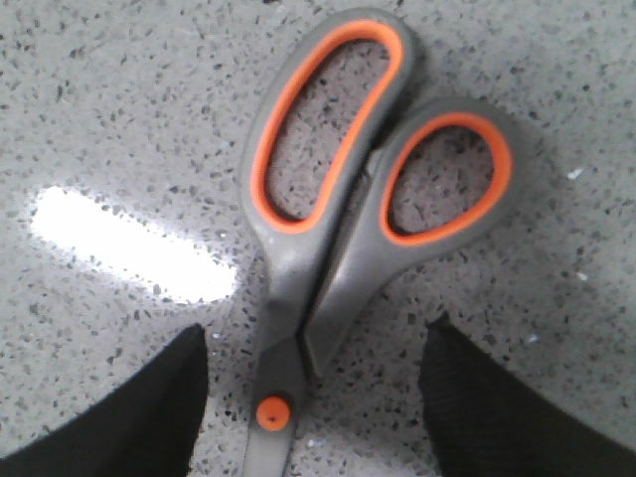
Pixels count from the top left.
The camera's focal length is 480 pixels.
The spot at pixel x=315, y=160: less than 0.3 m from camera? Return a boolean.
true
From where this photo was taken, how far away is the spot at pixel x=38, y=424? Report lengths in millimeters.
Depth: 152 mm.
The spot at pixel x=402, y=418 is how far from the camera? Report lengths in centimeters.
I'd say 15.2 cm.
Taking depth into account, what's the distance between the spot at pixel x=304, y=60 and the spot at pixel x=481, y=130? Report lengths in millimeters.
54 mm or so.
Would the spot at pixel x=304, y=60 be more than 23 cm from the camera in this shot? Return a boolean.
false
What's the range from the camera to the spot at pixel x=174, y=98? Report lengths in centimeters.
It's 14.9 cm away.
